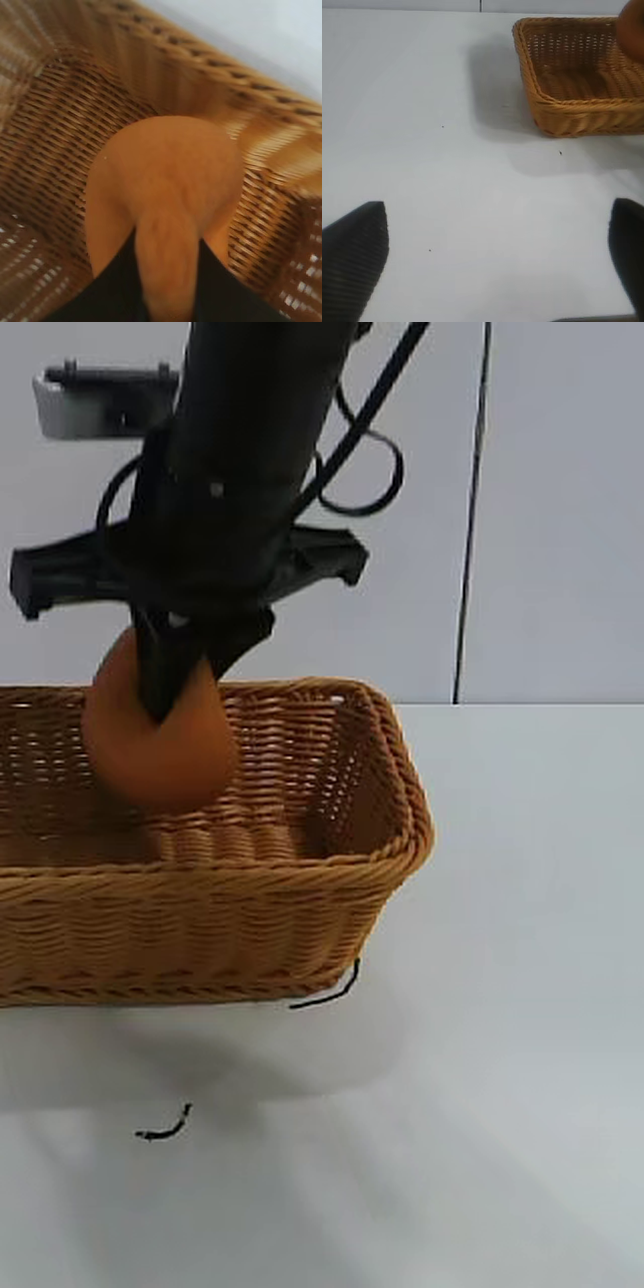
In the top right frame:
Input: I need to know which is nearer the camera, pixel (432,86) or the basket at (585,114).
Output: That's the basket at (585,114).
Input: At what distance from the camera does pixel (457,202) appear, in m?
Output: About 0.405 m from the camera.
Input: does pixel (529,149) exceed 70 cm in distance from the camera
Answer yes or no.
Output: no
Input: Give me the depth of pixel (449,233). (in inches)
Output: The depth is 15.0 in.
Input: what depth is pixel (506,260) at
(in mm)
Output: 365 mm from the camera.
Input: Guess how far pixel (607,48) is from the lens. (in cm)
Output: 53.2 cm, roughly.
